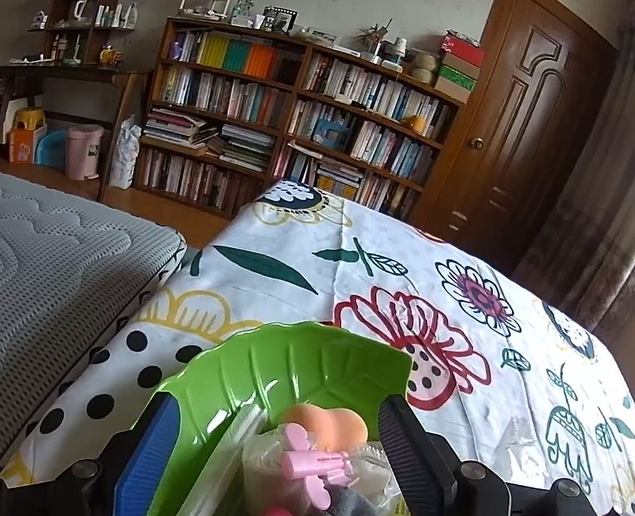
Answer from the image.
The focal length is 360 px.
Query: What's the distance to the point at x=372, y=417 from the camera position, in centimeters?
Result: 23.1 centimeters
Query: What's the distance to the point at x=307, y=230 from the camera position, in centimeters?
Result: 45.6 centimeters
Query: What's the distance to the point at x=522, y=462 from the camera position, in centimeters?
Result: 25.2 centimeters
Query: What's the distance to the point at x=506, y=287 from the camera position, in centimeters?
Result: 55.4 centimeters
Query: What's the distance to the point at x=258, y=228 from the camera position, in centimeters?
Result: 42.0 centimeters
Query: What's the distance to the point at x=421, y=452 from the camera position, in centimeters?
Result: 8.0 centimeters
